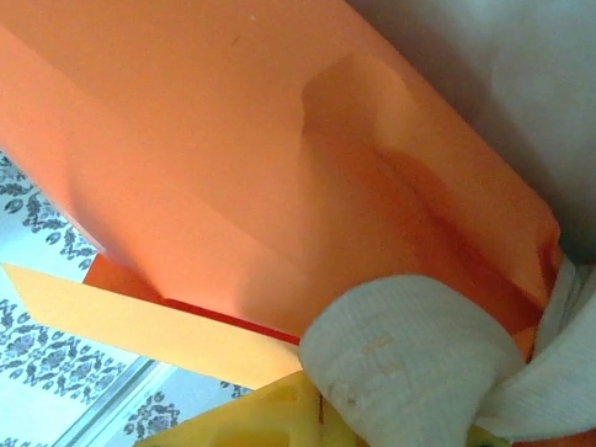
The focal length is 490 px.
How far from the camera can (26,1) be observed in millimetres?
76

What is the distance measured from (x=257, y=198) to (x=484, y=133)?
0.053m

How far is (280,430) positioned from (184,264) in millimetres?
31

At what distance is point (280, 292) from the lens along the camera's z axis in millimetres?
76

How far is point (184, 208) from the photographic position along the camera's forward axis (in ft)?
0.250

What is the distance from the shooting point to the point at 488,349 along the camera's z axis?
68 mm

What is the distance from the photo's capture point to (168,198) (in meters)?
0.077

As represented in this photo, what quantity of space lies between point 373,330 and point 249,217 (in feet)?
0.080

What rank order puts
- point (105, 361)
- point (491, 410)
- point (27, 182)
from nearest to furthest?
point (491, 410), point (27, 182), point (105, 361)

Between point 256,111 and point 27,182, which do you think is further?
point 27,182

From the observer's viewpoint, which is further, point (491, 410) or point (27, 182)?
point (27, 182)

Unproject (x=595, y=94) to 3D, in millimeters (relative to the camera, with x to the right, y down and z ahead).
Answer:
(47, -20, 74)

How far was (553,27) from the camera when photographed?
71mm

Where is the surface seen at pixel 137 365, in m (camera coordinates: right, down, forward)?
(-0.231, 0.204, 0.708)

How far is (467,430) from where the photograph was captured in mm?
64

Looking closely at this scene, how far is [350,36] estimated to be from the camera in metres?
0.074

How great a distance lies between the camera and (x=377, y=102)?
7.4 cm

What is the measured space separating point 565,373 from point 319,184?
0.042 m

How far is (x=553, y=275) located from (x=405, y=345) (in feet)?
0.124

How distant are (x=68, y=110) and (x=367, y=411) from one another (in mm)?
65

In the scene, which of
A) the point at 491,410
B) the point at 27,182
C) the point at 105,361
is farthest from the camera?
the point at 105,361

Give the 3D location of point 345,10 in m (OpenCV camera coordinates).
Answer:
(0.008, -0.034, 0.077)
